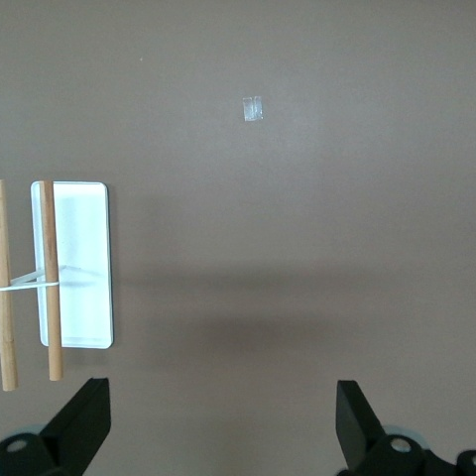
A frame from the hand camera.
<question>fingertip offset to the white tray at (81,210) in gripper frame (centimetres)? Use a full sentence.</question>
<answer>The hand-frame displacement from the fingertips to the white tray is 22.5 centimeters left, 7.3 centimeters up and 38.0 centimeters forward.</answer>
